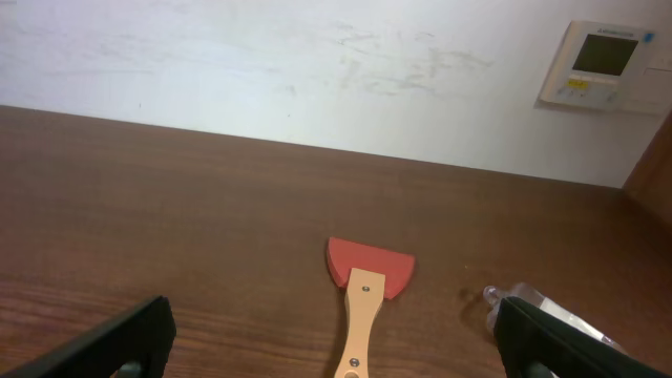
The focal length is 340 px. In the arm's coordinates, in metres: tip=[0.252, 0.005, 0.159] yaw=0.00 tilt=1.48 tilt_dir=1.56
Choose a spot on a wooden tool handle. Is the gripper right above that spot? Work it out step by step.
Wooden tool handle: at (368, 281)
Going straight down, the gripper lands: below the image
Offset right in the image ≈ 0.053 m
Offset up in the image ≈ 0.174 m
Image right, in the arm's axes = (cos(yaw), sin(yaw)) = (cos(0.00), sin(0.00)) = (1.000, 0.000)
Image up, in the arm's axes = (-sin(yaw), cos(yaw)) = (0.000, 1.000)
Move = offset right × image right + offset up × image up = 0.053 × (1.000, 0.000) + 0.174 × (0.000, 1.000) = (0.053, 0.174) m
Target = tip + move = (0.252, 0.005) + (0.053, 0.174) = (0.305, 0.179) m
Length of the move = √(0.053² + 0.174²) = 0.182 m
Lined up (within 0.02 m)? 0.182 ≥ 0.02, so no
